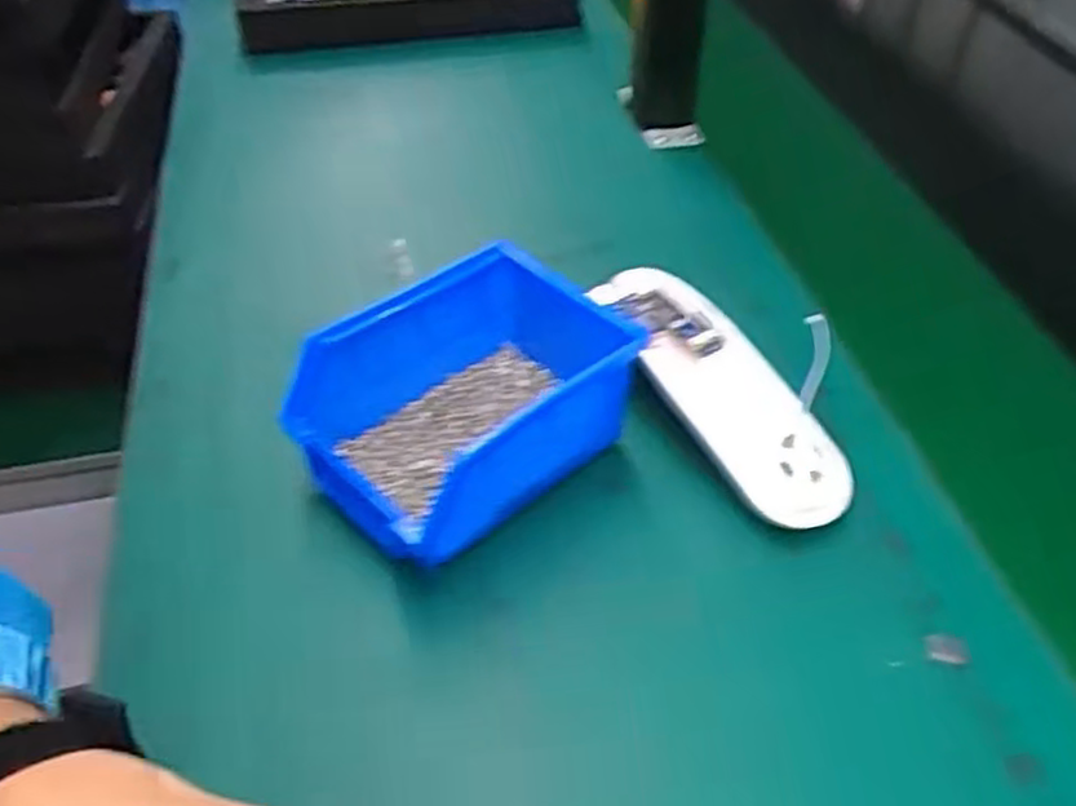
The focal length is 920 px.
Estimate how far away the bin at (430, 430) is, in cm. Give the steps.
Edge pixels: (334, 507), (612, 309)
True size: about 16.2 cm
Size in pixels = sqrt((612 - 334)^2 + (507 - 309)^2) = 341 px
Distance from the camera = focal length * true size / size in pixels = 920 * 16.2 / 341 = 43.7 cm
